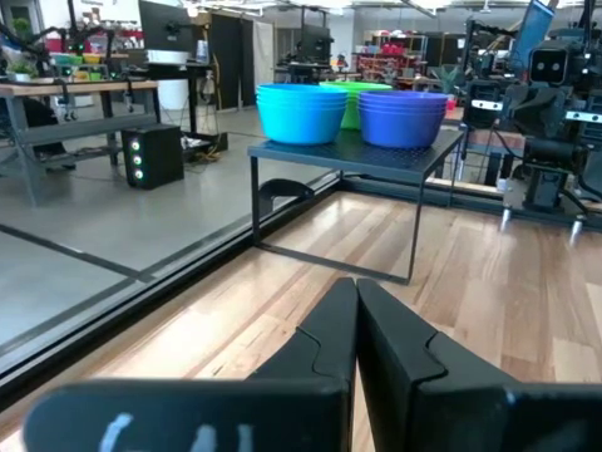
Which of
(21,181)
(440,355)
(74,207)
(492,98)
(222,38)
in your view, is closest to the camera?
(440,355)

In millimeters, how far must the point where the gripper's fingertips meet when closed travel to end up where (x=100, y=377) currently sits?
297

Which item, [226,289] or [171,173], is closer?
[226,289]

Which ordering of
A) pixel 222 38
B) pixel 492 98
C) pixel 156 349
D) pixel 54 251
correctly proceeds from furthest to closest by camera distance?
pixel 222 38
pixel 54 251
pixel 492 98
pixel 156 349

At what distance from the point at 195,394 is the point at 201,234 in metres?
2.73

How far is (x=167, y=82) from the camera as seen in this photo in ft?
14.29

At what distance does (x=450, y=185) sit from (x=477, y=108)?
0.21 metres

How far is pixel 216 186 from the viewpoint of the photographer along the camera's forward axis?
141.75 inches

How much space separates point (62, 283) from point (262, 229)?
192.9 centimetres

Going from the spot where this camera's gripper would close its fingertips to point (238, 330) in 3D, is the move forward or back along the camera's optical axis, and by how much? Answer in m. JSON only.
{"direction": "forward", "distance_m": 0.278}

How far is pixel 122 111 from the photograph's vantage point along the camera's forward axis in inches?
172.96

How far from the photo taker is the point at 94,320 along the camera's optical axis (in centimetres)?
37.4

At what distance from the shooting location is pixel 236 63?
177.35 inches

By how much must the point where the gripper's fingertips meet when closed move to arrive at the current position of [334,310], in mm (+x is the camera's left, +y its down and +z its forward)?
(10, -3, -26)

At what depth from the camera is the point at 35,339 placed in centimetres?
34.6

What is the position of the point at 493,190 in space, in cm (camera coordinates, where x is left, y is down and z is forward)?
(-37.0, -6.9, 75.9)

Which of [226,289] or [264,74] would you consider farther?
[264,74]

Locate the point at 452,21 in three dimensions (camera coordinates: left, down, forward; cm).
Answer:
(-149.7, -201.7, 393.2)

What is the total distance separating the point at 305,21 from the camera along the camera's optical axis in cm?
403.7

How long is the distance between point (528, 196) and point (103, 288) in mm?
1976

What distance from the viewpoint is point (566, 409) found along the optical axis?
34 mm

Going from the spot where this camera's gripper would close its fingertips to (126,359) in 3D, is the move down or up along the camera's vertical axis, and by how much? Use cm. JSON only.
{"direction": "down", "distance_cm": 9.2}

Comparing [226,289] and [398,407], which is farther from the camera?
[226,289]

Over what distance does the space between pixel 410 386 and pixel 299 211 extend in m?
0.61

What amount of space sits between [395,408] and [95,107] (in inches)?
198.62

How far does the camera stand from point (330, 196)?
76.2 centimetres

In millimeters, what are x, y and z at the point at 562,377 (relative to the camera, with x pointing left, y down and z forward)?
(-223, 129, 330)
